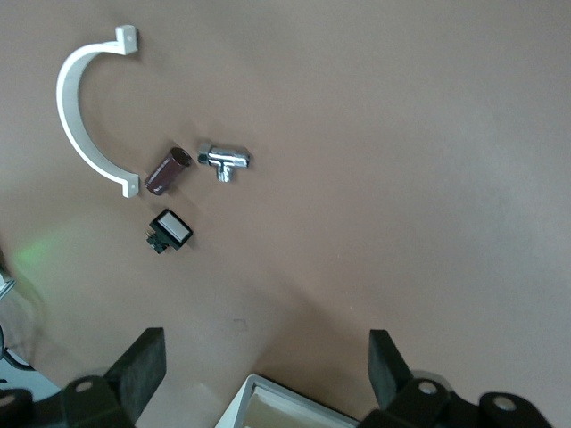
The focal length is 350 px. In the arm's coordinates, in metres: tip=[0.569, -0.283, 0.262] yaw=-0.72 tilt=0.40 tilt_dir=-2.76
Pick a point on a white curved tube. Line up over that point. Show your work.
White curved tube: at (74, 66)
Spot straight below the gripper: (321, 173)
Error right in the image ≈ -0.278 m
Error up in the image ≈ 0.120 m
Image right, in the arm's axes = (cos(yaw), sin(yaw)) = (cos(-0.72), sin(-0.72)) = (0.752, -0.659)
Image up, in the arm's axes = (-sin(yaw), cos(yaw)) = (0.659, 0.752)
Move = error right × image right + error up × image up = -0.278 × (0.752, -0.659) + 0.120 × (0.659, 0.752) = (-0.130, 0.273) m
Target = tip + move = (0.569, -0.283) + (-0.130, 0.273) = (0.439, -0.010) m
Distance to move = √((-0.130)² + 0.273²) = 0.302 m
Lined up before the move (within 0.02 m)? 0.302 ≥ 0.02, so no
